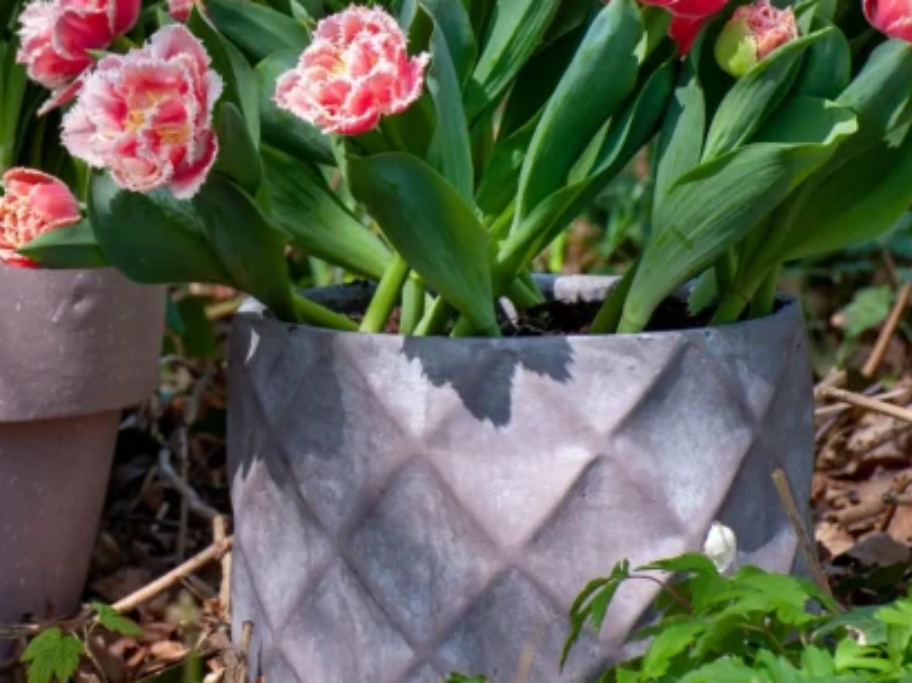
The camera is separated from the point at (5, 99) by 57.2 in.
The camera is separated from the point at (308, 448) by 49.8 in.
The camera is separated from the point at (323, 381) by 49.4 in.
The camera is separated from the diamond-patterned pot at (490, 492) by 48.2 in.
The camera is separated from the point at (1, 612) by 55.3 in.
